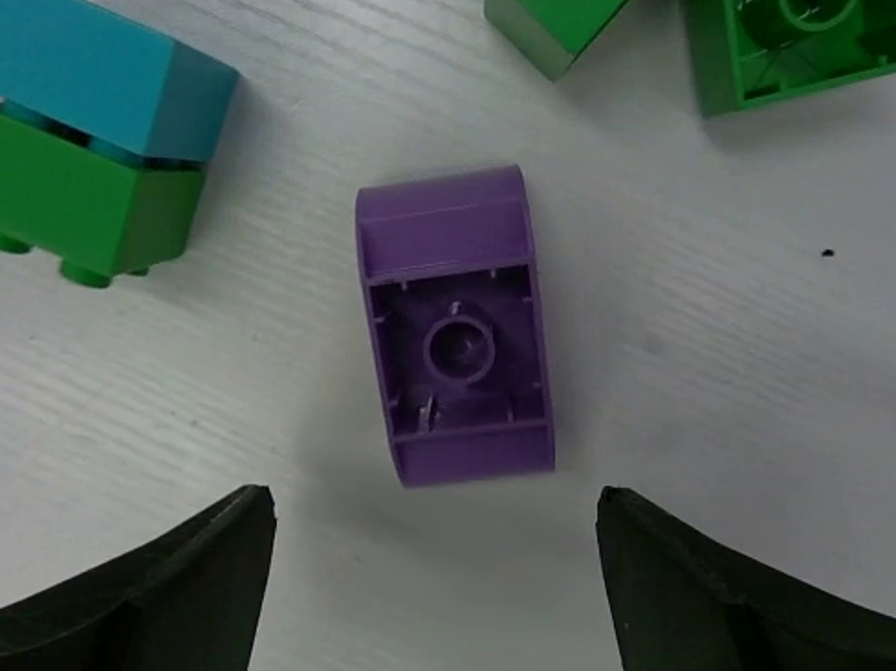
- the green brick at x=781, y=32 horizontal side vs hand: right
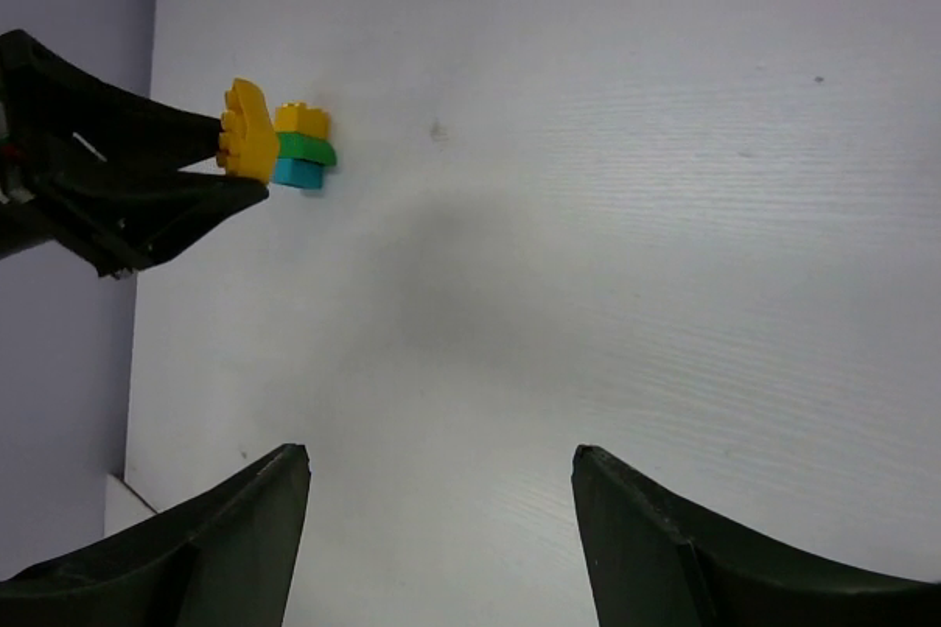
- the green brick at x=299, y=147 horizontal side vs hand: left
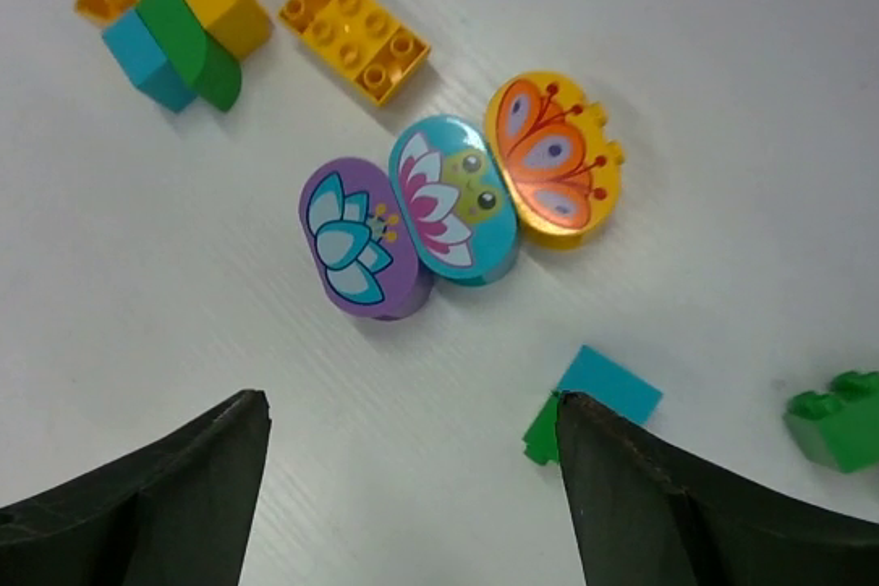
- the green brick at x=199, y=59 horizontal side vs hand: left
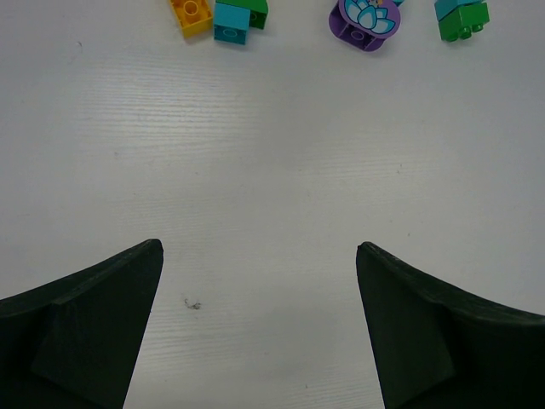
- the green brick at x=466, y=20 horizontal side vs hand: right
